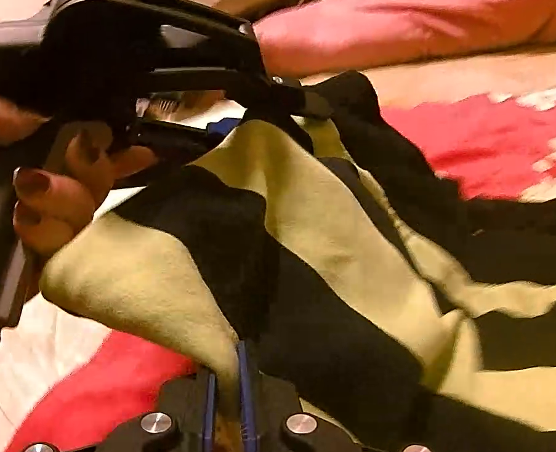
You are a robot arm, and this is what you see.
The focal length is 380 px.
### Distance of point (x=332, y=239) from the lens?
5.6 inches.

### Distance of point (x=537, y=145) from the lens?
11.9 inches.

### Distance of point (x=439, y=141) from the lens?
14.5 inches.

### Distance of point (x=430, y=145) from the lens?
14.5 inches.

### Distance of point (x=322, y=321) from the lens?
5.0 inches.

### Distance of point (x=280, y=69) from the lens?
36.2 inches.

